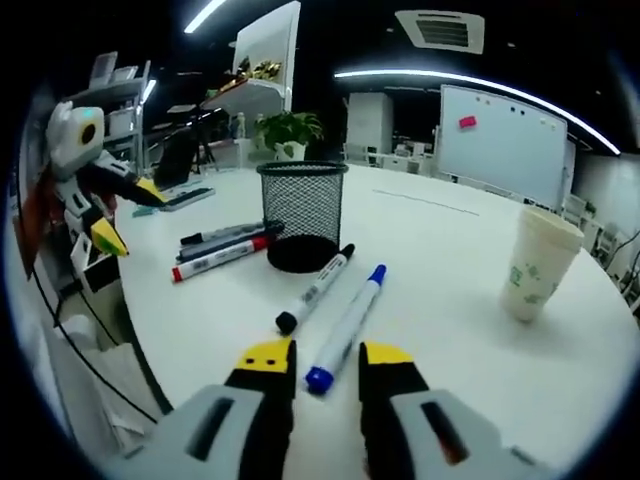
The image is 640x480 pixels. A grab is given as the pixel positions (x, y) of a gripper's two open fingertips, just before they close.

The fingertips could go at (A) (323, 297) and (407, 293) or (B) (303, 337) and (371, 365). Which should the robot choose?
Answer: B

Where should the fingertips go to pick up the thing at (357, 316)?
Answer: [[333, 308], [379, 322]]

